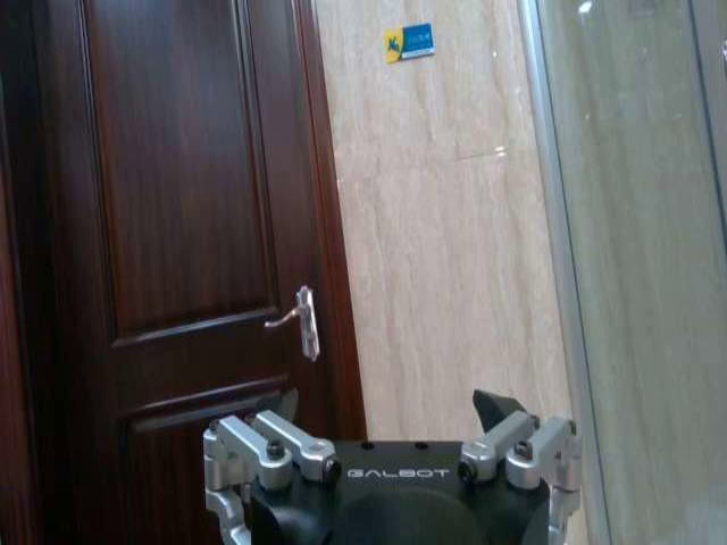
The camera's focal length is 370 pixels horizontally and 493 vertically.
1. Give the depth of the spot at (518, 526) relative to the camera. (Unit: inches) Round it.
roughly 4 inches
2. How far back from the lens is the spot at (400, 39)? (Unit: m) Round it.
roughly 0.88 metres
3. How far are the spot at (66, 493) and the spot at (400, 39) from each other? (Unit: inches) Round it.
roughly 45 inches
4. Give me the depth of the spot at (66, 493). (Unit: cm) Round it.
roughly 87 centimetres
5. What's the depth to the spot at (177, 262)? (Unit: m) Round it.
roughly 0.94 metres
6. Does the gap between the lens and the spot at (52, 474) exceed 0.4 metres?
yes
